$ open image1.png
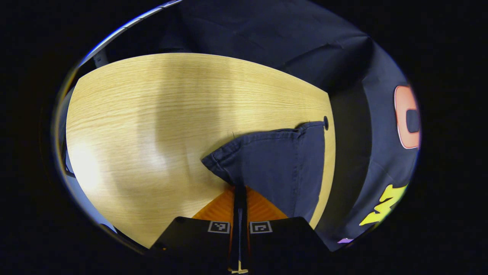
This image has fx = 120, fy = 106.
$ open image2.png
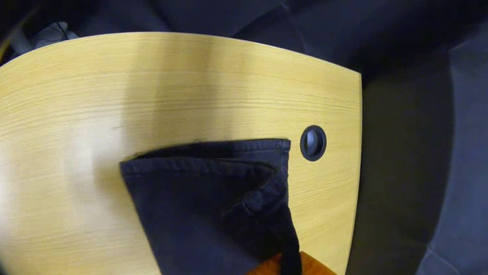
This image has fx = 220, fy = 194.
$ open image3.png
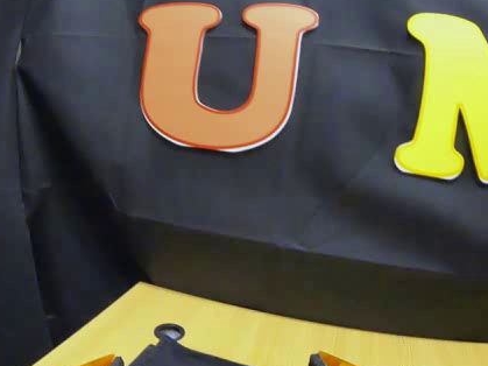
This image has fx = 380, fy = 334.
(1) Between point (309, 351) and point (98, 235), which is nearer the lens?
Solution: Point (309, 351) is in front.
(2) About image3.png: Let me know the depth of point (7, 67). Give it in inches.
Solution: Close to 24.4 inches.
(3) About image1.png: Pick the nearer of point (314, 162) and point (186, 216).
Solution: Point (186, 216) is closest.
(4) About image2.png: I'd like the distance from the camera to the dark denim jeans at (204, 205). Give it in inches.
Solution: It's roughly 8.5 inches from the lens.
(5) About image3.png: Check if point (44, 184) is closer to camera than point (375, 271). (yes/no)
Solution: No
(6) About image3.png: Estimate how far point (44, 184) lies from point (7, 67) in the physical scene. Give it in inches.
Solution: 11.8 inches or so.
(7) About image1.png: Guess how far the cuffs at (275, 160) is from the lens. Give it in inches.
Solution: 7.5 inches, roughly.
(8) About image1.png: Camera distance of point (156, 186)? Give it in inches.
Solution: About 3.8 inches from the camera.
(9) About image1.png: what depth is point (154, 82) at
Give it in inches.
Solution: 3.7 inches.
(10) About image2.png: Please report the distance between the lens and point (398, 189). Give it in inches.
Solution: Maybe 10.3 inches.
